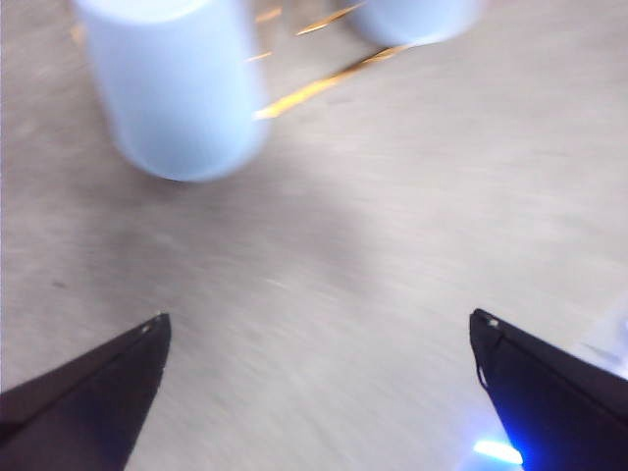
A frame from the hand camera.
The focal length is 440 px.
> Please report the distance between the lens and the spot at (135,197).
29.5 cm or so.
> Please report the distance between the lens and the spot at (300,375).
28.1 cm or so.
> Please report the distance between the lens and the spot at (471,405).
8.7 cm or so.
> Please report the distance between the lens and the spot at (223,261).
29.2 cm or so.
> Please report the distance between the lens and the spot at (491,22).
36.0 cm or so.
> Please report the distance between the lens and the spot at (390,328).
29.5 cm or so.
